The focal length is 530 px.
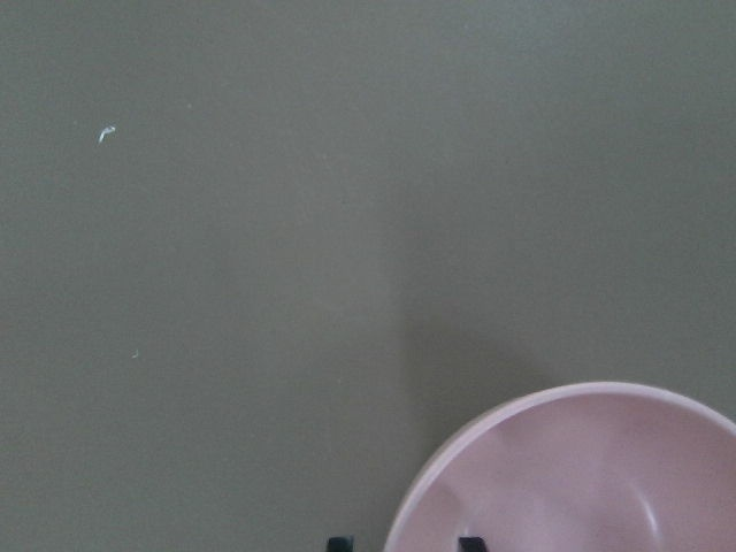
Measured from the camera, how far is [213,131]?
207 mm

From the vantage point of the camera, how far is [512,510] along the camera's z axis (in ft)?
0.668

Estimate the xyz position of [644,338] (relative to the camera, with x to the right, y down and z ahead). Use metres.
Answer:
(0.110, 0.024, 0.213)

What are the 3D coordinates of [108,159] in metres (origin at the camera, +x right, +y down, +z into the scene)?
(-0.099, -0.046, 0.203)

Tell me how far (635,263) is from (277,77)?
0.161 meters

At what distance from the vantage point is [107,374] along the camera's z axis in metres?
0.198

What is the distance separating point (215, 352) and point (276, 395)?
1.10 inches

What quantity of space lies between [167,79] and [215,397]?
12.3 cm

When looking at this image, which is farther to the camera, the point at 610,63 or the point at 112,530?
the point at 610,63

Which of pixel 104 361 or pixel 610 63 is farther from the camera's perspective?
pixel 610 63

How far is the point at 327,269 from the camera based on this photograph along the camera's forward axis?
0.677 ft

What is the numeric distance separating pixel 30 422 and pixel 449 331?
6.25 inches

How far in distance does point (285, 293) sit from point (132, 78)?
0.102 meters

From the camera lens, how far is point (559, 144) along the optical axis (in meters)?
0.216

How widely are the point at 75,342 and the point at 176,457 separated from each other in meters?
0.057

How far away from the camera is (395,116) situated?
21.2cm

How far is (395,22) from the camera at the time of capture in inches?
8.45

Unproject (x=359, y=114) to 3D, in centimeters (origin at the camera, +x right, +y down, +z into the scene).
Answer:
(-0.4, -6.5, 21.1)

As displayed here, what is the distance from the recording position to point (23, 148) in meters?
0.201

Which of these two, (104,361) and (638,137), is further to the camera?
(638,137)

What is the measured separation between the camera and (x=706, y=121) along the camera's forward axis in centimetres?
22.1
